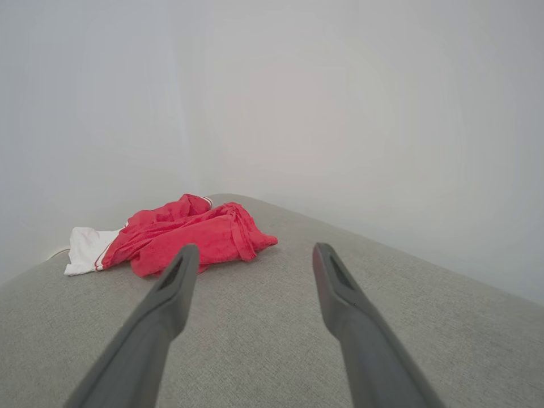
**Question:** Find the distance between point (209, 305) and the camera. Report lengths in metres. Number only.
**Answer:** 0.317

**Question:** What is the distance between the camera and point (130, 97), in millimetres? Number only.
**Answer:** 748

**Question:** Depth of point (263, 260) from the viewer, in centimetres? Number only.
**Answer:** 38.2

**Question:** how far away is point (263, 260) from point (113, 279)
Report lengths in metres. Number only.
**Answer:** 0.205

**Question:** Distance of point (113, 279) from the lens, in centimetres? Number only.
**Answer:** 35.8

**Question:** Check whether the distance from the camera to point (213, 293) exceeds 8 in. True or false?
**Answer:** true

